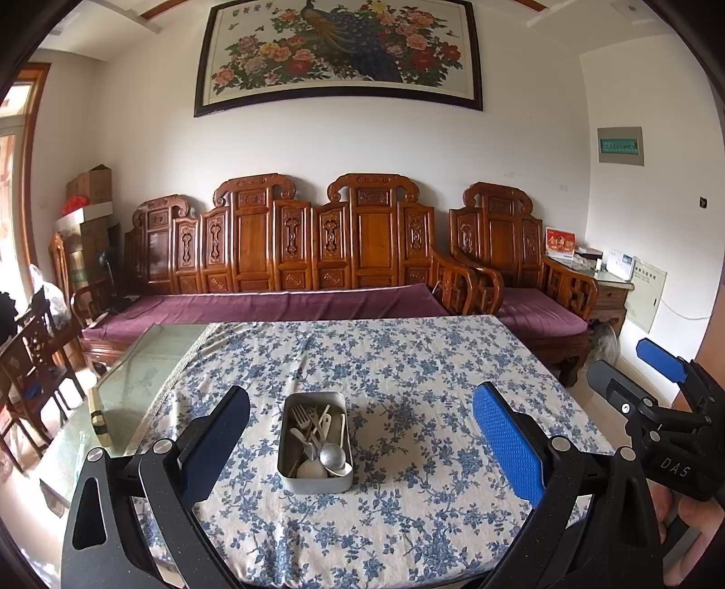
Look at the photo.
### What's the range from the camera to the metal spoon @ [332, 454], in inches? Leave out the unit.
16.8

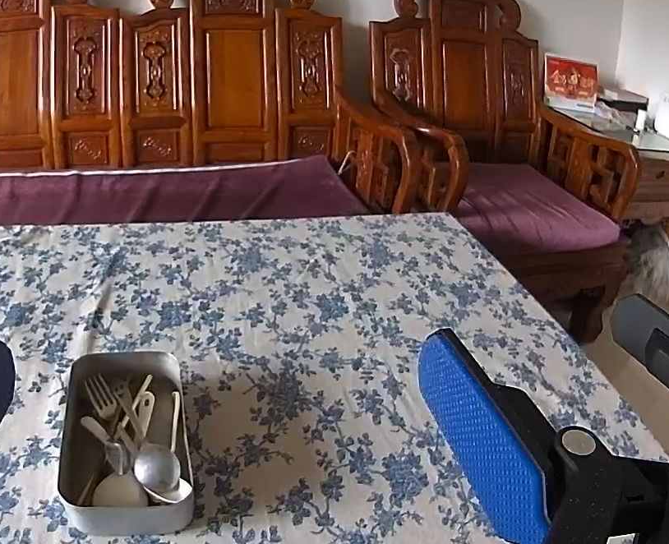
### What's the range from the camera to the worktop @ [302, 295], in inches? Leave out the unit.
30.3

